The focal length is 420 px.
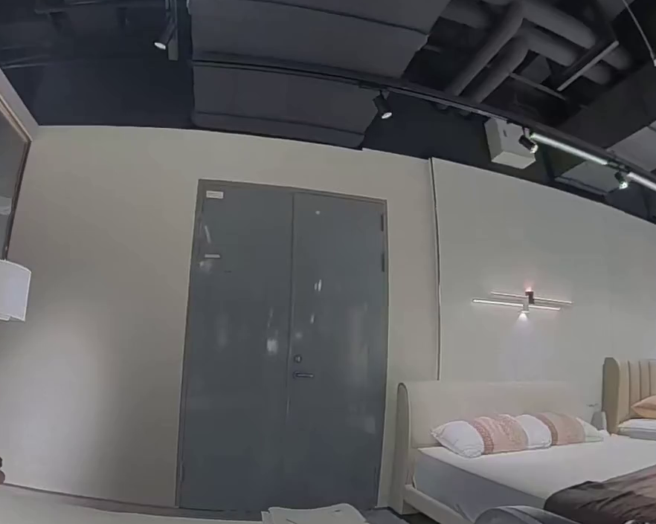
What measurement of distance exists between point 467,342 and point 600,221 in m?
2.34

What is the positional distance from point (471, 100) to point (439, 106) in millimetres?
994

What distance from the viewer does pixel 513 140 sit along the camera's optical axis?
370.1cm

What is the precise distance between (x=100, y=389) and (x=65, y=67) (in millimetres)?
2742

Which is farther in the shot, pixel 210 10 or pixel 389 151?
pixel 389 151

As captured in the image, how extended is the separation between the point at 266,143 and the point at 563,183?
310.9 centimetres

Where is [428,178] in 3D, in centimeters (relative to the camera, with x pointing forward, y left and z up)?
(354.4, -87.0, 71.6)

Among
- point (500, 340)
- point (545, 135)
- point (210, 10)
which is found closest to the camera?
point (210, 10)

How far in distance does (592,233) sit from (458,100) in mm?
2351

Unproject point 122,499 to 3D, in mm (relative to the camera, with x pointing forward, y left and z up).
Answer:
(2252, 1312, -1573)

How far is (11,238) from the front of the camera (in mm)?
2455

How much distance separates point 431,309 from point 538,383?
1122 mm

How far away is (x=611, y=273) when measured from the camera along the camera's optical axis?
3951 millimetres

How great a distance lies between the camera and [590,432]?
2.74m

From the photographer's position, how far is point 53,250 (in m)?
2.53

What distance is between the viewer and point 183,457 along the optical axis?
2.46 meters

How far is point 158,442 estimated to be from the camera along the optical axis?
7.973ft

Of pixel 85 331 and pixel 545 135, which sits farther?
pixel 545 135

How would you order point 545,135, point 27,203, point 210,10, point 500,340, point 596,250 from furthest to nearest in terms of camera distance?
point 596,250
point 500,340
point 545,135
point 27,203
point 210,10

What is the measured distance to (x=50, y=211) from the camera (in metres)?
2.59

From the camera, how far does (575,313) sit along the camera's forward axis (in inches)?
143.76

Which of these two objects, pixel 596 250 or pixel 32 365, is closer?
pixel 32 365

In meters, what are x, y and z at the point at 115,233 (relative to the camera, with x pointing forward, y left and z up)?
(2.694, 1.469, 0.225)
